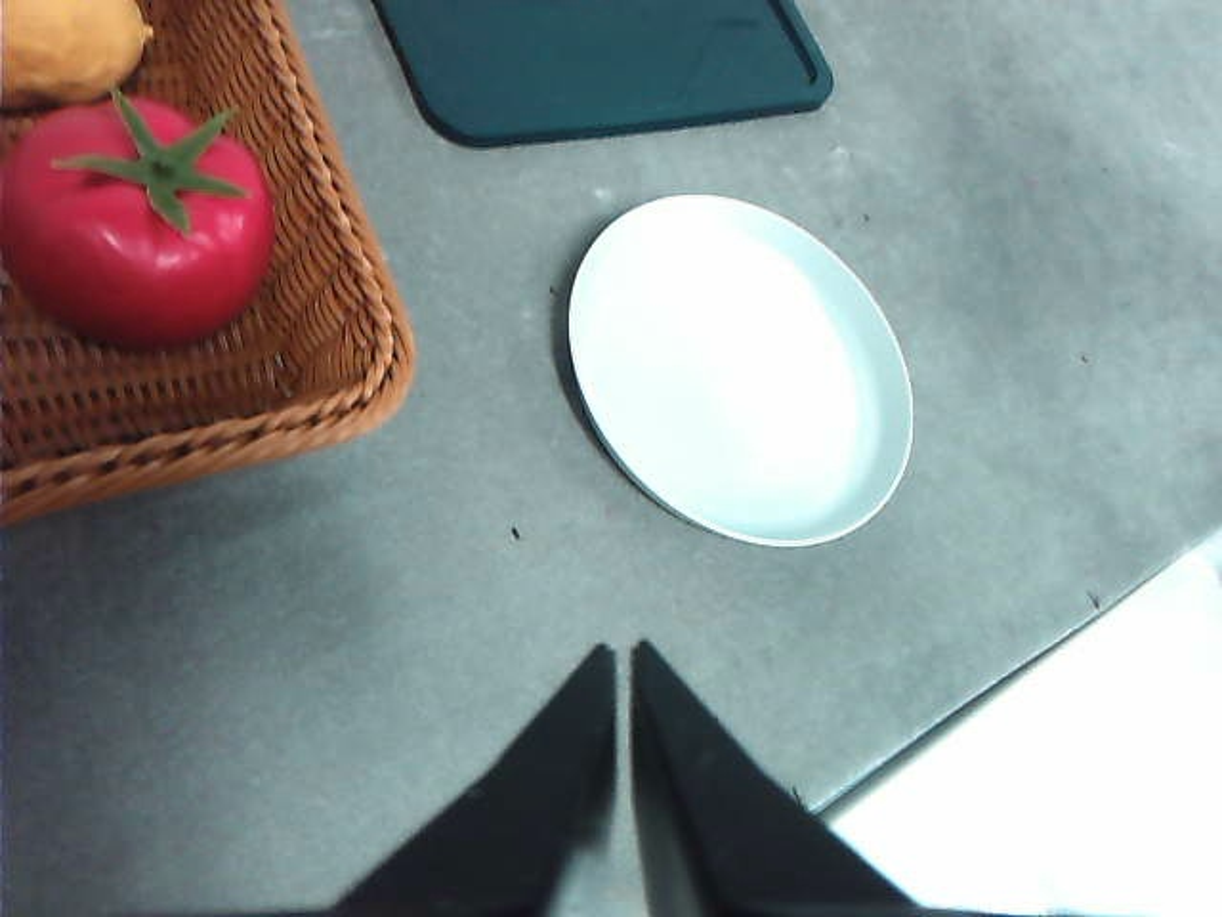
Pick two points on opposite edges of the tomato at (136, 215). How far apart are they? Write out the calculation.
Actual size: about 7.8 cm
Endpoints: (136, 100), (136, 346)
Size in the image = 346 - 100 = 246 px
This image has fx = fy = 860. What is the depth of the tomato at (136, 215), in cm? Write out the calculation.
Distance = focal length * actual size / size in the image = 860 * 7.8 / 246 = 27.3 cm
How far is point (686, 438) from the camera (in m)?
0.403
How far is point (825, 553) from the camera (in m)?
0.415
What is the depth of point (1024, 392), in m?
0.514
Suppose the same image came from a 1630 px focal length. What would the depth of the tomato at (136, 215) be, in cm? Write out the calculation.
Distance = focal length * actual size / size in the image = 1630 * 7.8 / 246 = 51.7 cm
